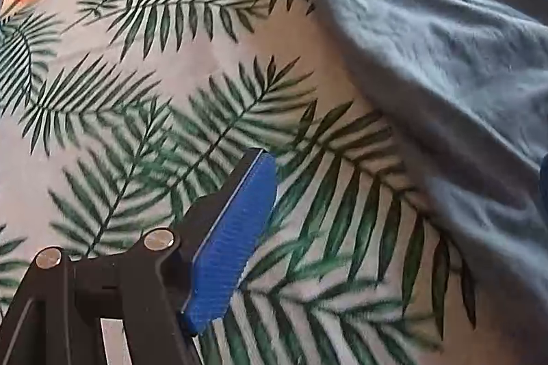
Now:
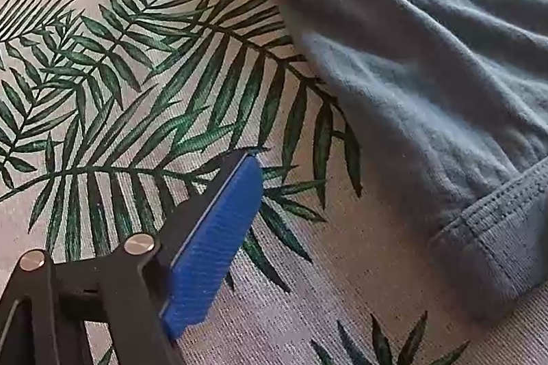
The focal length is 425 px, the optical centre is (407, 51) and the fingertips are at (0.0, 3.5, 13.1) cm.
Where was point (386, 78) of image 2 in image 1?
[498, 221]
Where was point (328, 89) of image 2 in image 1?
[442, 223]
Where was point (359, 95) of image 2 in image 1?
[474, 234]
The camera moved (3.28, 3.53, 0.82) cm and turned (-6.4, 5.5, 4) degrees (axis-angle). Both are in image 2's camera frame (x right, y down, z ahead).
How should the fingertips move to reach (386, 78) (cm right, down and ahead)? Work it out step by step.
Match in image 1: (498, 221)
Lens distortion: too large to triangulate
Depth ≈ 14.1 cm
Right of the camera = (x − centre x) × depth ÷ focal length = (386 − 407) × 14.1 ÷ 425 = -0.7 cm
Down from the camera = (y − centre y) × depth ÷ focal length = (78 − 51) × 14.1 ÷ 425 = 0.9 cm
From the fingertips = (right, down, depth) − fingertips = (-0.7, 0.9, 14.1) − (0.0, 3.5, 13.1) = (-0.7, -2.6, 1.0) cm
Would closing now pinch that exact spot? no
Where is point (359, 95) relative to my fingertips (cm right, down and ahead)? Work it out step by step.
Match in image 1: (474, 234)
Lens distortion: too large to triangulate
Depth ≈ 13.6 cm
Right of the camera = (x − centre x) × depth ÷ focal length = (359 − 407) × 13.6 ÷ 425 = -1.5 cm
Down from the camera = (y − centre y) × depth ÷ focal length = (95 − 51) × 13.6 ÷ 425 = 1.4 cm
From the fingertips = (right, down, depth) − fingertips = (-1.5, 1.4, 13.6) − (0.0, 3.5, 13.1) = (-1.5, -2.1, 0.5) cm
Would closing now pinch that exact spot? no
